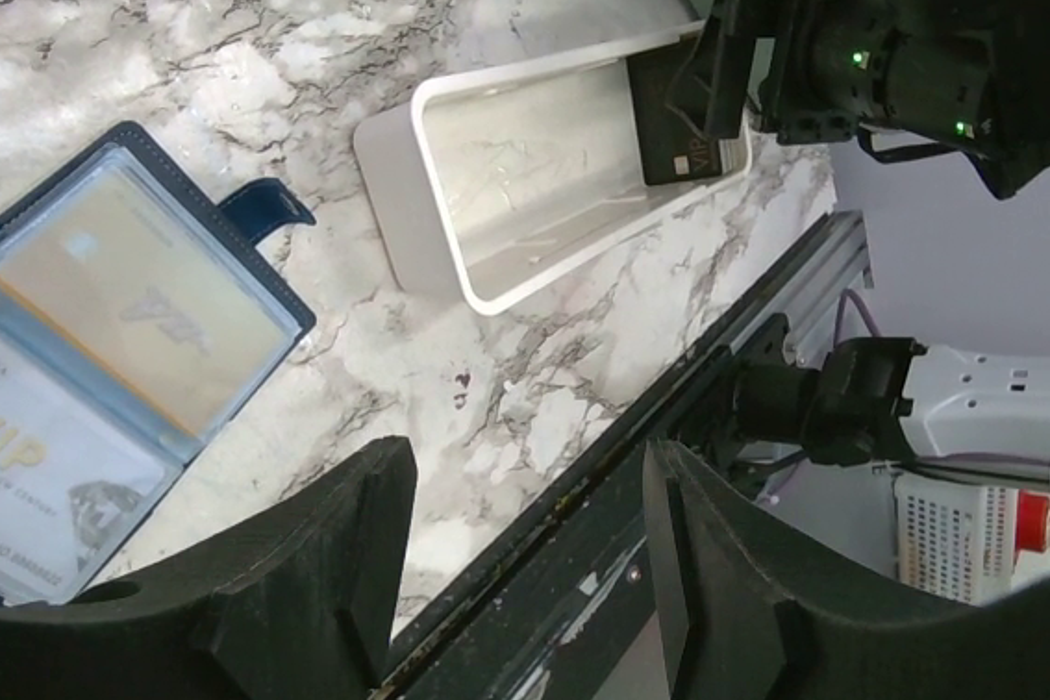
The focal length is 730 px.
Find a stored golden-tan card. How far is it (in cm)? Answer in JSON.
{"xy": [112, 273], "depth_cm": 24.9}
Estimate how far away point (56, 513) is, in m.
0.242
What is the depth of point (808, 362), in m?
0.709
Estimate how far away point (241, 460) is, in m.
0.300
